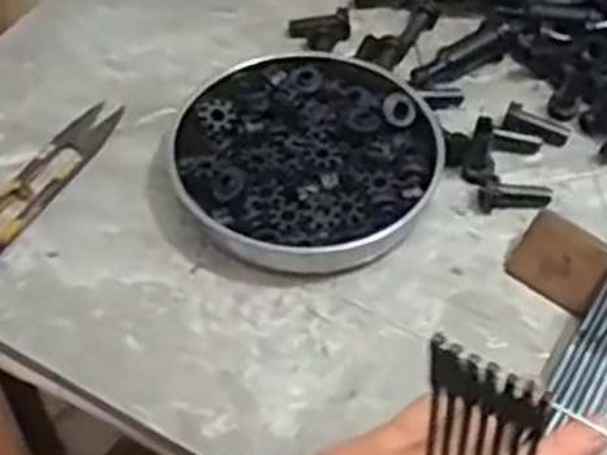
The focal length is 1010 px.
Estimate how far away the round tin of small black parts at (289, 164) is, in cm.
53.2
